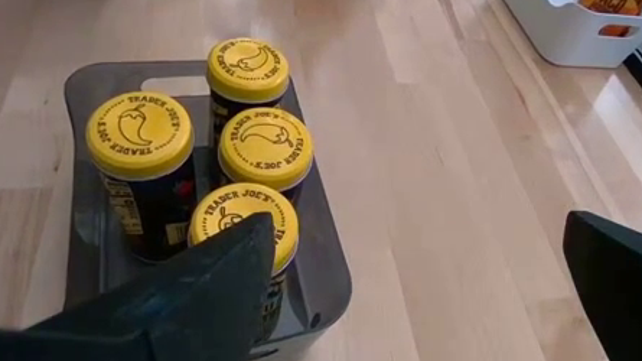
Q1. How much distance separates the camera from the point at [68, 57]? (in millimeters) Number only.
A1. 422

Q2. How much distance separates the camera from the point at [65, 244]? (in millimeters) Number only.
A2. 323

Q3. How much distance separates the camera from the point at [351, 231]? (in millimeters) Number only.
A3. 361

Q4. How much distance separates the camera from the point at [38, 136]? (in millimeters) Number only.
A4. 369

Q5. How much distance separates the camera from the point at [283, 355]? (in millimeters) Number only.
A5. 261

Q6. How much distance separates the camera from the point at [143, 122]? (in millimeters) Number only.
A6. 250

